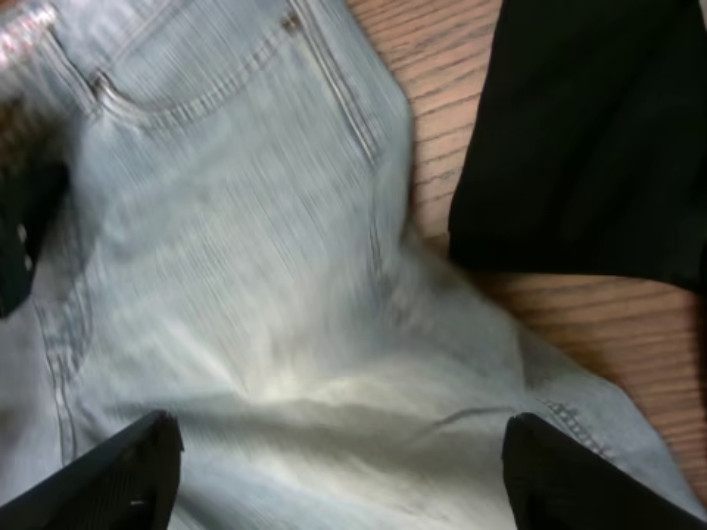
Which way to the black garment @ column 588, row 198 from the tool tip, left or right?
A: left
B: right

B

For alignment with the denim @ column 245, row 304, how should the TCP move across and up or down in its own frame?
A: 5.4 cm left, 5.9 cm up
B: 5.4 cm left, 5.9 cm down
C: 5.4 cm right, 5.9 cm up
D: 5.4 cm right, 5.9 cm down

B

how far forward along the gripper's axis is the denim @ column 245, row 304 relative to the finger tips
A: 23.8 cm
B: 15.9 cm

B

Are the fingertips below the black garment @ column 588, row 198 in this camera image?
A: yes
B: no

A

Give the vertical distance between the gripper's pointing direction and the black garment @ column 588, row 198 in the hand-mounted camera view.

1.2 cm up

